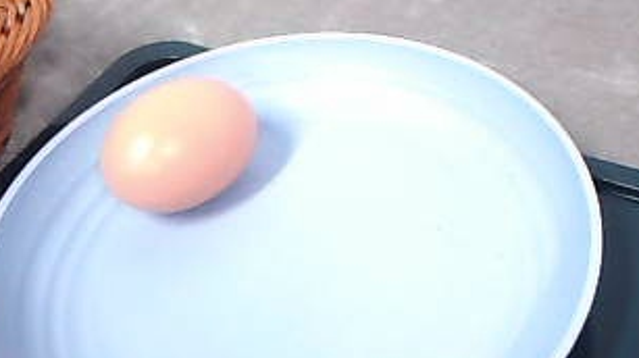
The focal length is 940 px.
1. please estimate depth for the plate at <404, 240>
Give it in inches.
About 12.5 in.
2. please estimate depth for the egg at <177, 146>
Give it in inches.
About 12.2 in.
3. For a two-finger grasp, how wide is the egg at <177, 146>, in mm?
55 mm, roughly.
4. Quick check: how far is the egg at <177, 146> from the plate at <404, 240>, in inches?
approx 3.2 in
